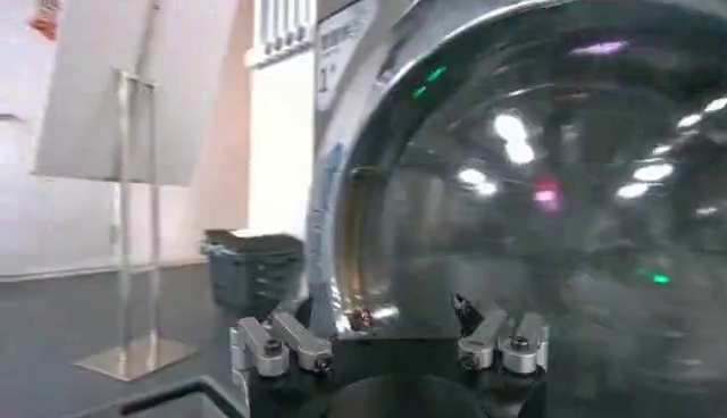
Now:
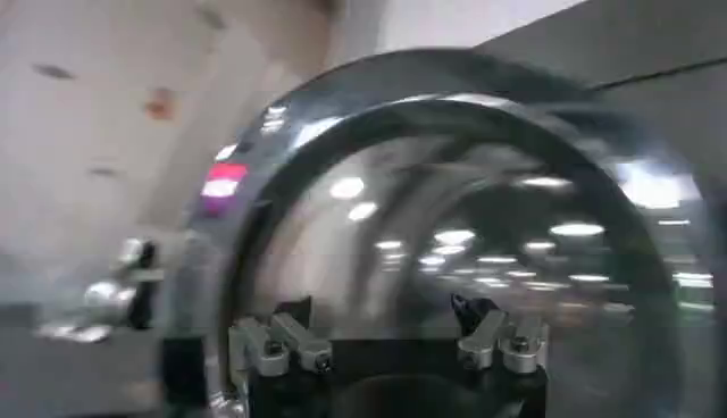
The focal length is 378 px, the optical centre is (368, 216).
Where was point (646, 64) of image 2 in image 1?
out of view
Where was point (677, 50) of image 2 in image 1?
out of view
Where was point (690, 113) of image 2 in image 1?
out of view
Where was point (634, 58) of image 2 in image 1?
out of view
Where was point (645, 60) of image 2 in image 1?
out of view
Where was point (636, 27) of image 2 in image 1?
out of view
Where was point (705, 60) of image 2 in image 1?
out of view
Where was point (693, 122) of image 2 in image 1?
out of view
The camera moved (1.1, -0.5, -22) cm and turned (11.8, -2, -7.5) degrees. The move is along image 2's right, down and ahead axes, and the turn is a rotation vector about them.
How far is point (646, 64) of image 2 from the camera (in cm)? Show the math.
Match in image 1: out of view, so can't triangulate
Estimated depth ≈ 44.0 cm
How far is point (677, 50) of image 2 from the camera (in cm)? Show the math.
Match in image 1: out of view, so can't triangulate
Estimated depth ≈ 42.0 cm
